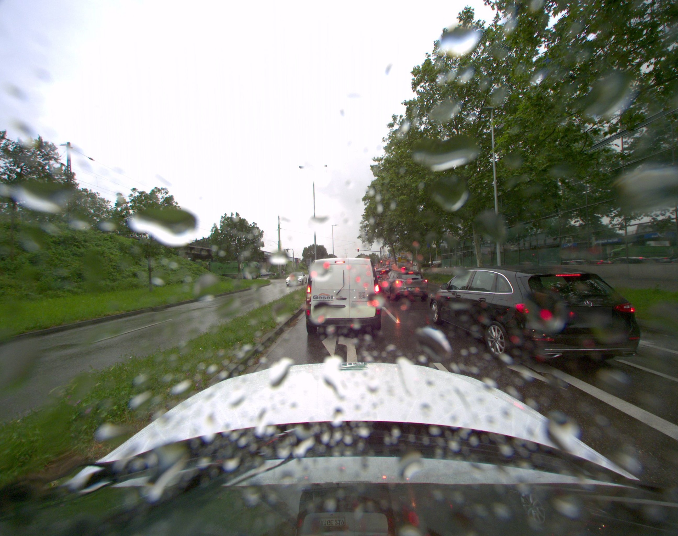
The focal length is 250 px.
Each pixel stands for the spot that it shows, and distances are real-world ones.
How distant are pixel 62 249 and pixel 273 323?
23.4 m

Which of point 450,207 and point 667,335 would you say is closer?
point 667,335

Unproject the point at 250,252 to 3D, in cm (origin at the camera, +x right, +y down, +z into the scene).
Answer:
(-1170, -174, 3181)

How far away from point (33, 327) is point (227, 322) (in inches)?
297

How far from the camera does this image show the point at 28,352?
7830 mm

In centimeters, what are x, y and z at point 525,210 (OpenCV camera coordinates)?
(1110, -339, 1547)

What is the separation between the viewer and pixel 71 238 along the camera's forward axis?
21.0 metres

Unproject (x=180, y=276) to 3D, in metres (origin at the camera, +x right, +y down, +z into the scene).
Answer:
(-16.94, 1.01, 26.32)

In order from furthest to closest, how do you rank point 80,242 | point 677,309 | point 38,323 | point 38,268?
point 80,242 → point 38,268 → point 38,323 → point 677,309

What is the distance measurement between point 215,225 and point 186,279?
8725mm

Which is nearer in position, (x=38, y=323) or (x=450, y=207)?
(x=38, y=323)

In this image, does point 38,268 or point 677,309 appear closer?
point 677,309

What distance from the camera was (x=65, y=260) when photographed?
18721 mm

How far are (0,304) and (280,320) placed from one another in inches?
572

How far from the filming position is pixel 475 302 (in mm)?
4764

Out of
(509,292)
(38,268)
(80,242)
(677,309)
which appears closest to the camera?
(509,292)

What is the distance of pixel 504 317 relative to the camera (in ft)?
13.0

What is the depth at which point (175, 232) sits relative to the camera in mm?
17051

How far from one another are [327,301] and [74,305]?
46.0ft

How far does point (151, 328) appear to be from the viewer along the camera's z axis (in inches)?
310

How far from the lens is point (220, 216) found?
3223 cm

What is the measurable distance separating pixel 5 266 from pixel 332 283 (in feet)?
72.3

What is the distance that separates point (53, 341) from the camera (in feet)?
28.3
